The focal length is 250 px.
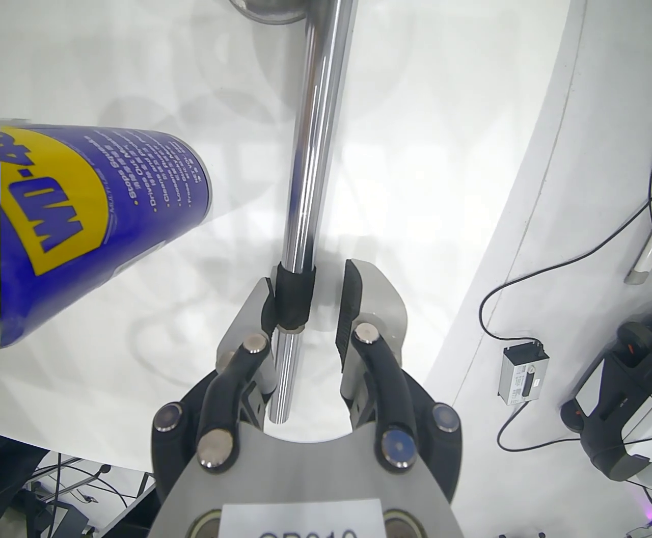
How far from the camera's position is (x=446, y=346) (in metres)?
0.854

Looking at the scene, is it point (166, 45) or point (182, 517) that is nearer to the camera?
point (182, 517)

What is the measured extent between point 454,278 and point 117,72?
0.598ft

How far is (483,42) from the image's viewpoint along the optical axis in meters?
0.082

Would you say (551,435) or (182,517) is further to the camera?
(551,435)

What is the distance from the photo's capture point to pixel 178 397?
19.4 cm

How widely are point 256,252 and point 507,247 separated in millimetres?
806

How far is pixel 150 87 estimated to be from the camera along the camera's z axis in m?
0.097

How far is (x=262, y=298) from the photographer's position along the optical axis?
102mm

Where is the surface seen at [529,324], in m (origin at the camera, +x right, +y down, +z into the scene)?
(0.718, 0.178, 0.798)

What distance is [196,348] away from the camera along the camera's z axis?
0.548 ft

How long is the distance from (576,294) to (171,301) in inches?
43.53

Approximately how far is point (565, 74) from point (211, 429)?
2.945 ft

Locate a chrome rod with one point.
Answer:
[310, 152]

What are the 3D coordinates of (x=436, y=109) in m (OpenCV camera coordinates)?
(0.048, -0.065, 0.094)

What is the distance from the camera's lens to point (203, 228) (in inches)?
4.99

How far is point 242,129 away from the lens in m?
0.106

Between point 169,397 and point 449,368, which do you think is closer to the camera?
point 169,397
